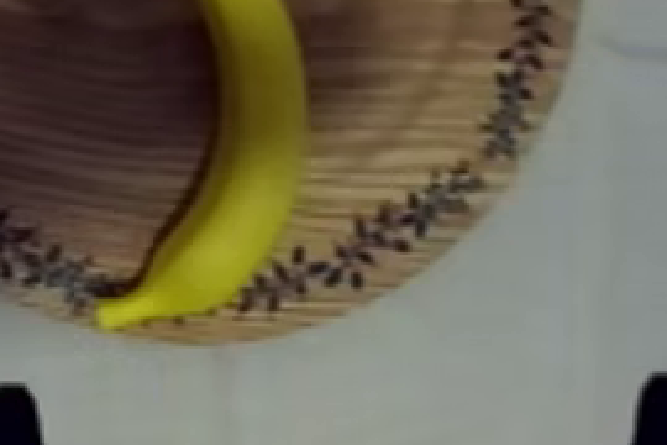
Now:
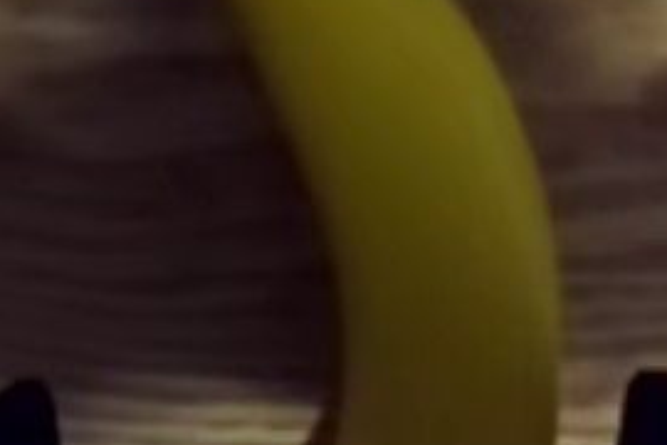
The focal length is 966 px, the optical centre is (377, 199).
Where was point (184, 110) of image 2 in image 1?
[153, 9]
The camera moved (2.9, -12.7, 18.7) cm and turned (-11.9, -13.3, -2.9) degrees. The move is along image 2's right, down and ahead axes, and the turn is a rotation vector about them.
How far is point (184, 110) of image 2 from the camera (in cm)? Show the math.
Same point in image 1: (153, 9)
Lens distortion: too large to triangulate
Estimated depth ≈ 13.5 cm
